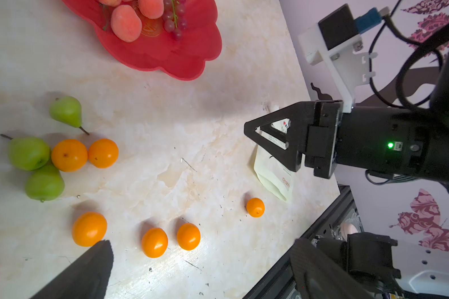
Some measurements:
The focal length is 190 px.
1. After a pan to centre the orange seen at (90, 224) that stops halfway, on which side of centre does the orange seen at (90, 224) remain, left or right?
left
2. Does a leftward nudge carry the red bowl seen at (155, 51) away from the centre or toward the centre of the image?
away from the centre
